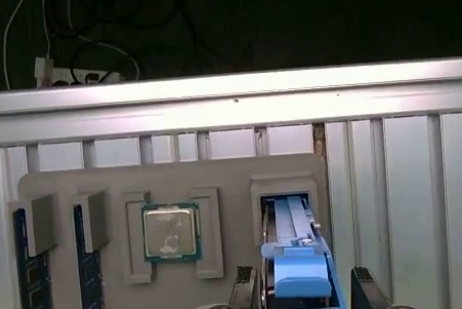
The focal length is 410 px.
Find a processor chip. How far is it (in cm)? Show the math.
Position in the image: (171, 227)
Endpoints: (169, 204), (172, 261)
Size in the image = √((172 − 169)² + (261 − 204)²) = 57 px
Real size ≈ 3.7 cm
Distance from the camera = focal length × real size ÷ size in the image = 410 × 3.7 ÷ 57 = 26.6 cm
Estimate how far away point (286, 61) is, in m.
1.099
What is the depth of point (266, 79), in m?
0.276
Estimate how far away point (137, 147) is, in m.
0.278
